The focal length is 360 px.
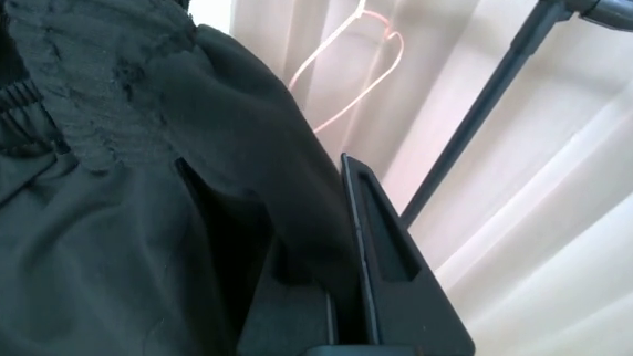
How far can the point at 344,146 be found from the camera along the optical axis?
77.9 cm

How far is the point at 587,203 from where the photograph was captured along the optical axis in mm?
640

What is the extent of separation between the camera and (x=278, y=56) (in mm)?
674

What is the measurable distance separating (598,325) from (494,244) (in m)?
0.33

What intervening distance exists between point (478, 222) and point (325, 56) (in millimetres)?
472

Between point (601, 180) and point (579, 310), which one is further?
point (579, 310)

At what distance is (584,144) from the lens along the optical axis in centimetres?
58.0

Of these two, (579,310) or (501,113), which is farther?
(579,310)

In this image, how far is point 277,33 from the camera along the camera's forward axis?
0.64 m

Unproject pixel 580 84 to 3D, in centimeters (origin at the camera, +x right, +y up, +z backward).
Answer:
(38.7, 13.7, -52.7)

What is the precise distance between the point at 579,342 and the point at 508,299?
8.68 inches

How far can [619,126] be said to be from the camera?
0.54 metres

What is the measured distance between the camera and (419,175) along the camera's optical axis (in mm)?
744

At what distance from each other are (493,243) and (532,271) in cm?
11.1

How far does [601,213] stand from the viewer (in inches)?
25.31

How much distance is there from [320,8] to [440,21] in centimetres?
19.2

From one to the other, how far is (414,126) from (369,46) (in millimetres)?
174

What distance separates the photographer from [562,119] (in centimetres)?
56.9

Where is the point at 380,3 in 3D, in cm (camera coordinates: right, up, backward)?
(9.9, 27.2, -55.8)

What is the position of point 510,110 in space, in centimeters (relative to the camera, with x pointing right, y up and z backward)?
(32.0, 11.2, -59.2)
